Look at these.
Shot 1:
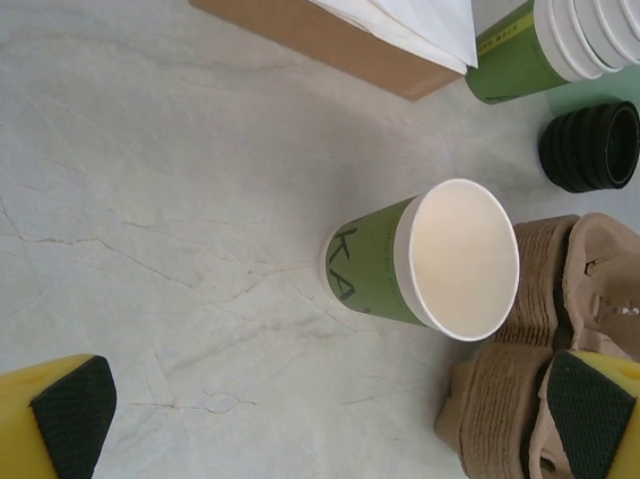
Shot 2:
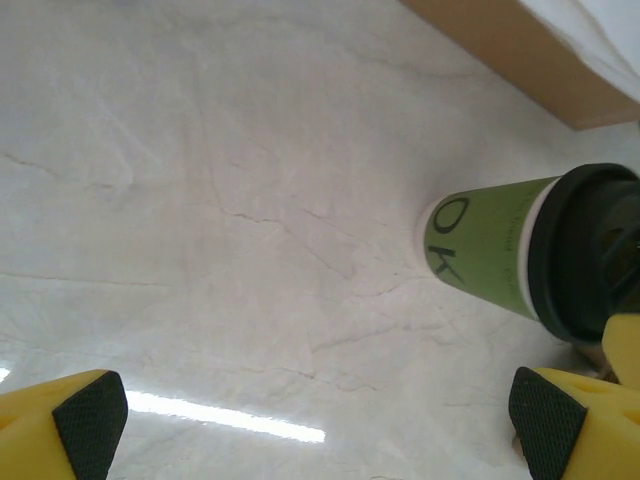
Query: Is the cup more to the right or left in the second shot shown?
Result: right
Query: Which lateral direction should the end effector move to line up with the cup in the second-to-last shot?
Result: right
